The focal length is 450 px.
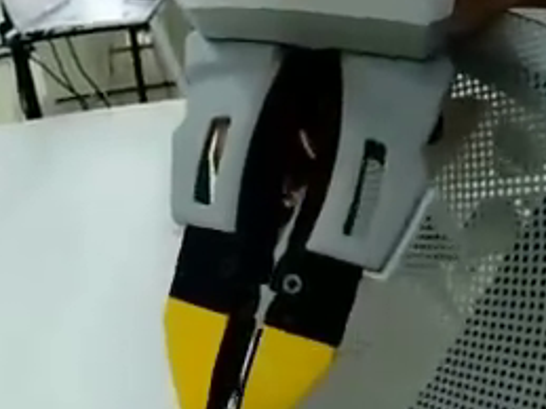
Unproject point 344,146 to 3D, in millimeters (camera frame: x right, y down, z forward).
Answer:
(19, -16, 119)

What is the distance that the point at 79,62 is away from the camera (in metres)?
2.661

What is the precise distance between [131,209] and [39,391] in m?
0.235

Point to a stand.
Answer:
[24,76]

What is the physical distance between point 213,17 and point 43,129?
67.5 centimetres

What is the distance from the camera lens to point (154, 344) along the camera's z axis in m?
0.325

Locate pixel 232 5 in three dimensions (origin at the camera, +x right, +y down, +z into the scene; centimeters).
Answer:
(-0.8, -4.7, 9.8)

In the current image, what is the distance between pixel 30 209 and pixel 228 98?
44.5 cm

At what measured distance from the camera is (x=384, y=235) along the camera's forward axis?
0.115 meters

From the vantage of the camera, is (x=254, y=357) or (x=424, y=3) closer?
(x=424, y=3)

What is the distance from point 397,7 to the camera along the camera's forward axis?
0.271 feet

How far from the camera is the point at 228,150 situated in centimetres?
12.7

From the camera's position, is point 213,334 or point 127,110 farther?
point 127,110

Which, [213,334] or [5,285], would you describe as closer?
[213,334]

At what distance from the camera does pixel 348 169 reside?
0.119m

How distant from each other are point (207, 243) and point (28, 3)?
2.824ft

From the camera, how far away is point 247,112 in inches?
4.92

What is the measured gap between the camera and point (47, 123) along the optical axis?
27.03 inches
